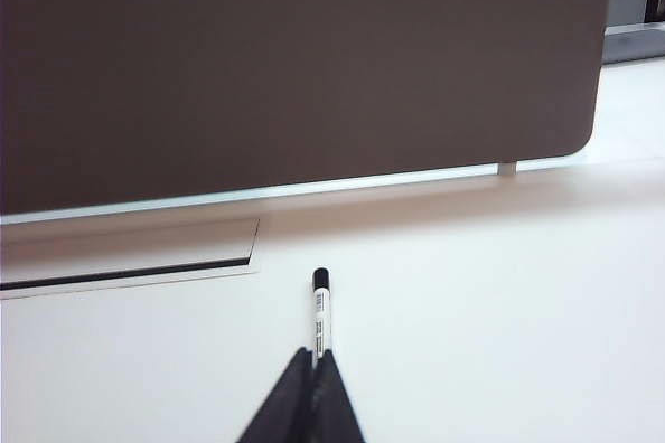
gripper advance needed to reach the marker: 27.4 cm
